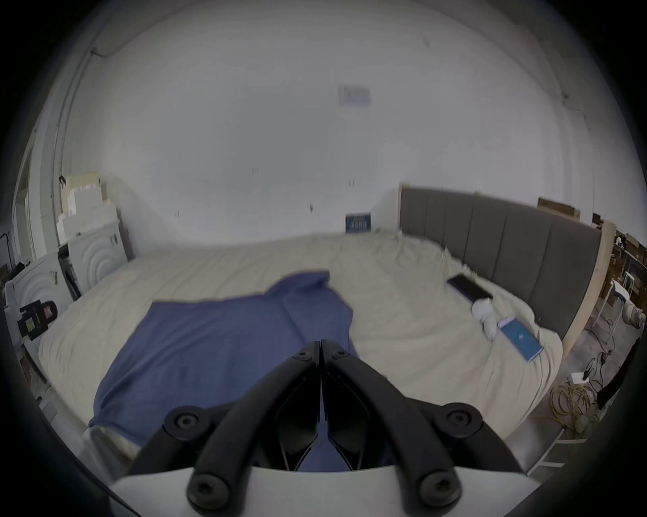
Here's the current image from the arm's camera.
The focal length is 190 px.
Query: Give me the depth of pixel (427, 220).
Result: 0.856 m
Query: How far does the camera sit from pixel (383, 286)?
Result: 0.583 m
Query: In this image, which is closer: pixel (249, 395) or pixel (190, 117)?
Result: Pixel (249, 395)
